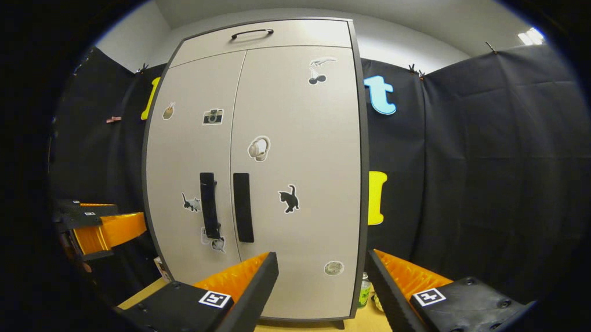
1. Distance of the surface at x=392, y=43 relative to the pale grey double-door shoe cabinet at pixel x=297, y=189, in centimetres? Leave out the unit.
183.4
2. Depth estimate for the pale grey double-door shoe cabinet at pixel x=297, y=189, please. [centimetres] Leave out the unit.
33.4
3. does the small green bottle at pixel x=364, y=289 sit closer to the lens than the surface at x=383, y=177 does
yes
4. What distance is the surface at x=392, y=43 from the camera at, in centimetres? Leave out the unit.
119.8
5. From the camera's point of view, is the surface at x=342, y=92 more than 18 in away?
no
